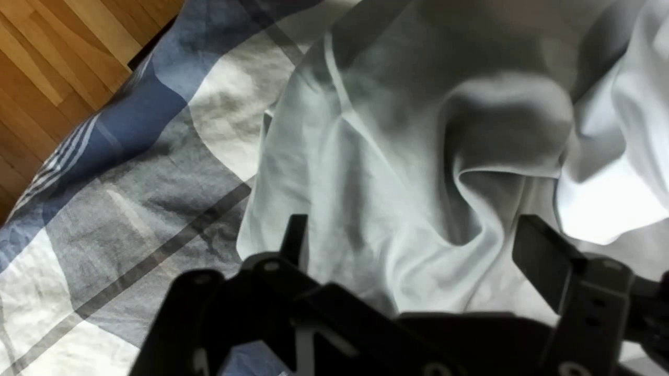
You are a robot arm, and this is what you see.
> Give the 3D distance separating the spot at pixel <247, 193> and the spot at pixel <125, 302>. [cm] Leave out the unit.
12.9
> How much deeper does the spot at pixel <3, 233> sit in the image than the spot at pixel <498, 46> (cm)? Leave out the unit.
12.0
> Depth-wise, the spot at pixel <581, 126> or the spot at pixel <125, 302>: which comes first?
spot at pixel <581, 126>
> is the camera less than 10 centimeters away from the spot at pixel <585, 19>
No
